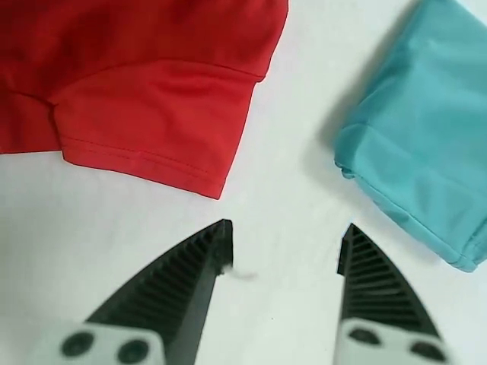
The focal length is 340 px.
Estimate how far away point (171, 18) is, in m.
0.215
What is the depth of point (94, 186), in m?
0.236
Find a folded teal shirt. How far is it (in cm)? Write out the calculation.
Location: (427, 137)
Endpoints: (410, 15), (410, 234)
Size in pixels = 234 - 15 = 219 px
Actual size ≈ 14.8 cm
Depth = focal length × actual size / size in pixels = 340 × 14.8 / 219 = 23.0 cm
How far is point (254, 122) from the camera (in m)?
0.238
